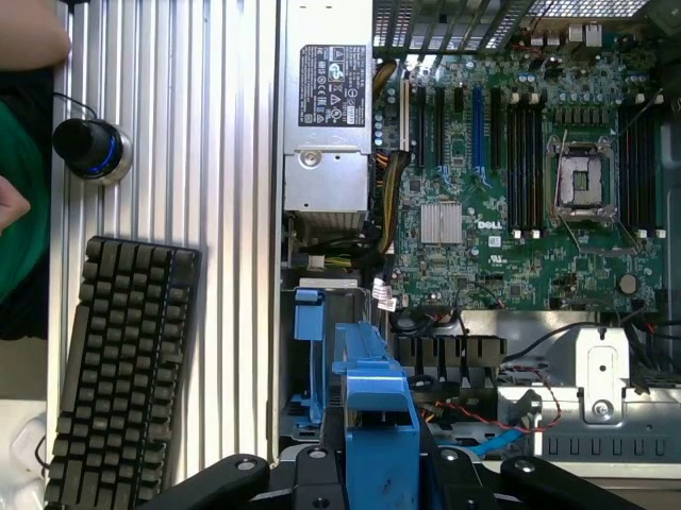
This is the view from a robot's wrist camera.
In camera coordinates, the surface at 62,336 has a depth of 47.0 cm.
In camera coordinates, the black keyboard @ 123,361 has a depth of 43.7 cm.
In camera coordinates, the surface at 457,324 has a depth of 45.9 cm.
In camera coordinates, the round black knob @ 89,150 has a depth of 42.6 cm.
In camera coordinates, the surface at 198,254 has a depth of 45.9 cm.
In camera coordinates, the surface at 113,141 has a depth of 45.2 cm.
